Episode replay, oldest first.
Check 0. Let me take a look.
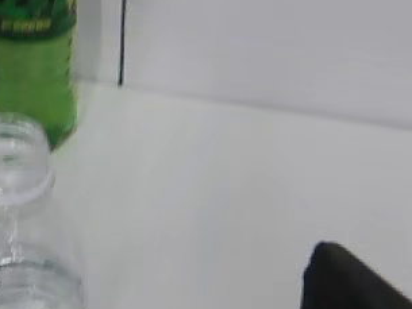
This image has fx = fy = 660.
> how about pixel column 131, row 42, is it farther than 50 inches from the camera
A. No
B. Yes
A. No
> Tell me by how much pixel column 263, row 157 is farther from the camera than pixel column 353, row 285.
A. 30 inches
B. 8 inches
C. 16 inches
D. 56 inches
C. 16 inches
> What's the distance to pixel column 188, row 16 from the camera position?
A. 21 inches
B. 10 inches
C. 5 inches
A. 21 inches
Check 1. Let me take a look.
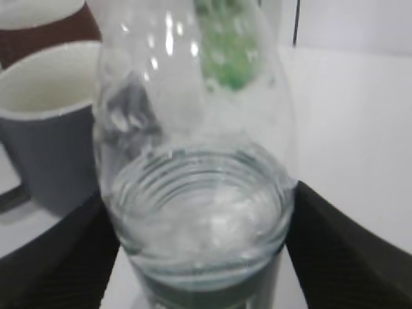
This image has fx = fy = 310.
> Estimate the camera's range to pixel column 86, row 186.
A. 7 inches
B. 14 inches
A. 7 inches
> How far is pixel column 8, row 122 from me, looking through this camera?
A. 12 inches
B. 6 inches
B. 6 inches
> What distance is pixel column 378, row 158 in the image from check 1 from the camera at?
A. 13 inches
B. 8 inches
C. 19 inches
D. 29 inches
B. 8 inches
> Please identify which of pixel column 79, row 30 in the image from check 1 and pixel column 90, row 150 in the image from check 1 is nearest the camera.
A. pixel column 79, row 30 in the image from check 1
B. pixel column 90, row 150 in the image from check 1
B. pixel column 90, row 150 in the image from check 1
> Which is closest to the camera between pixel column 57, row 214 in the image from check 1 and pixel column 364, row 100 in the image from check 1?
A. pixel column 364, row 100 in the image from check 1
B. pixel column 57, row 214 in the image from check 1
B. pixel column 57, row 214 in the image from check 1
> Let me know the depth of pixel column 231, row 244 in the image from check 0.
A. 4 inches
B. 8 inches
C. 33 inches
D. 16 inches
D. 16 inches
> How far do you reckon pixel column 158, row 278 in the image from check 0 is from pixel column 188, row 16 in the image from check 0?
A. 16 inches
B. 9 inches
B. 9 inches
